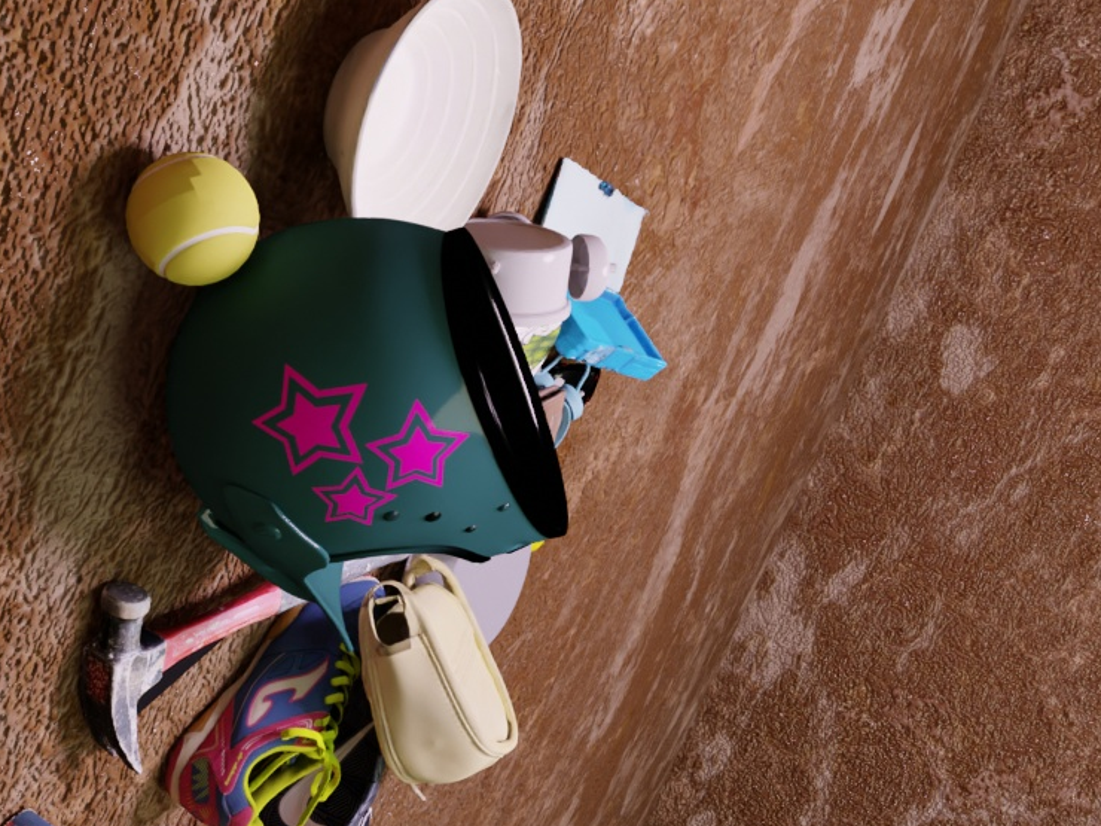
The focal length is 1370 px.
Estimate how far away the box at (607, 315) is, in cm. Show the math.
Opposite edges: (580, 165), (610, 372)
Real size: about 18.6 cm
Size in pixels = sqrt((610 - 580)^2 + (372 - 165)^2) = 209 px
Distance from the camera = focal length * real size / size in pixels = 1370 * 18.6 / 209 = 121.9 cm
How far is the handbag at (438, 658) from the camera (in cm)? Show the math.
Opposite edges: (410, 556), (494, 765)
Real size: about 18.0 cm
Size in pixels = sqrt((494 - 410)^2 + (765 - 556)^2) = 225 px
Distance from the camera = focal length * real size / size in pixels = 1370 * 18.0 / 225 = 109.6 cm
